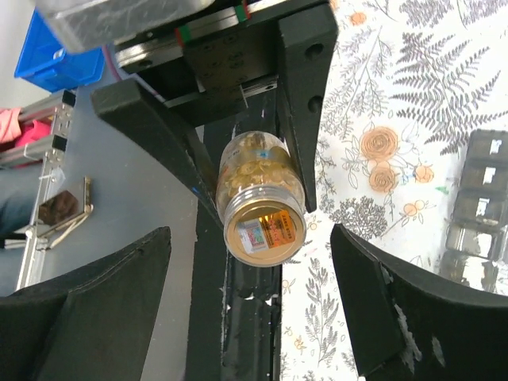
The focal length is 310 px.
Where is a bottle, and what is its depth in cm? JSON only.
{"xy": [259, 200], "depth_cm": 14.1}
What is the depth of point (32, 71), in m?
0.638
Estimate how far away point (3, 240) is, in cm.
73.6
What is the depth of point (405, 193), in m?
0.317
